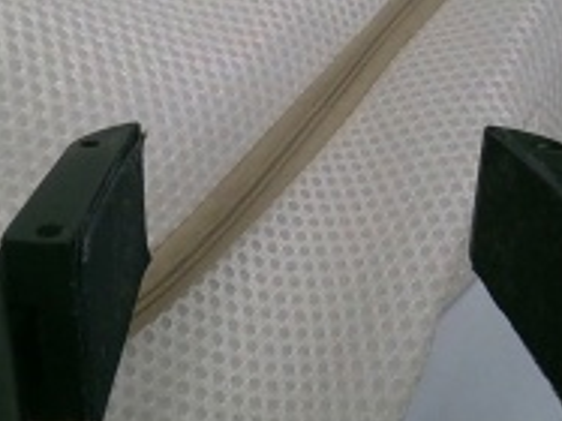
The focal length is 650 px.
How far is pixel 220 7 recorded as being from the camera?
185 mm

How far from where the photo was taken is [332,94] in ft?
0.609

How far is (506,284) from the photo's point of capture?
0.325ft

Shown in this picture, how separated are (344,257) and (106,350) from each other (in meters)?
0.093

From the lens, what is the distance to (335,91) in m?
0.187

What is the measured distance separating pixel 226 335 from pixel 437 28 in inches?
4.54

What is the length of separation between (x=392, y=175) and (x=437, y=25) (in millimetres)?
57

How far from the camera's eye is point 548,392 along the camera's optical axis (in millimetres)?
184

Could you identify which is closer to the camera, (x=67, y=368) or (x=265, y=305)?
(x=67, y=368)

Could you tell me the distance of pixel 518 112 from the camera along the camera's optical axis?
19.0 centimetres

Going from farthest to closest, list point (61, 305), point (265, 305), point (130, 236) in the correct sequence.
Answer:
point (265, 305) > point (130, 236) > point (61, 305)

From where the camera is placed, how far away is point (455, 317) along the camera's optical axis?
181 mm

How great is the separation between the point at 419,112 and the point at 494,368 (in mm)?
72

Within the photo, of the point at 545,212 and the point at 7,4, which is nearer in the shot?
the point at 545,212

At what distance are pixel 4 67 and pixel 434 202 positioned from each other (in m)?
0.115

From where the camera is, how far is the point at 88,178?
0.085m

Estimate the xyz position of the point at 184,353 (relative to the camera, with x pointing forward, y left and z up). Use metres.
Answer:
(0.149, 0.022, -0.032)

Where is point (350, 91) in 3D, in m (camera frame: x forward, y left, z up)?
(0.188, -0.020, 0.034)

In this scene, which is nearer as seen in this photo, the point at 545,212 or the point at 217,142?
the point at 545,212

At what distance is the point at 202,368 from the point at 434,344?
6.4cm

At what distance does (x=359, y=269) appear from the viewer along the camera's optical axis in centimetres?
16.7

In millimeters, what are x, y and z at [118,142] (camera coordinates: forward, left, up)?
(96, 24, 10)

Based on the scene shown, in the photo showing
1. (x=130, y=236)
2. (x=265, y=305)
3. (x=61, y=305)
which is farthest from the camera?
(x=265, y=305)
